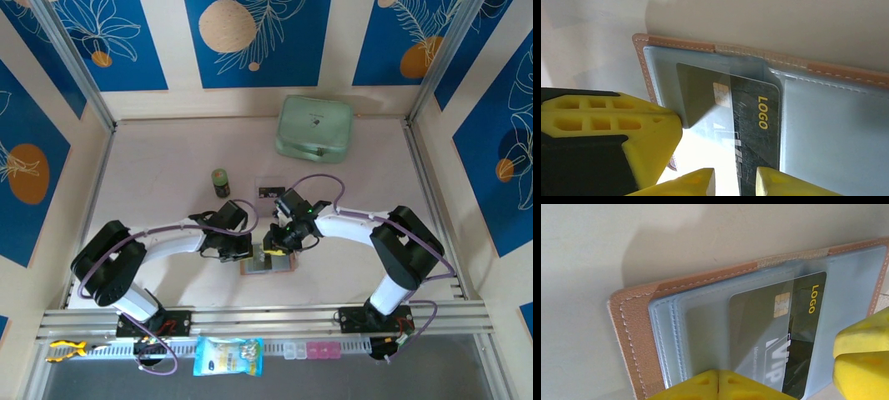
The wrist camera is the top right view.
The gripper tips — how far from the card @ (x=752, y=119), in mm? 28 millimetres
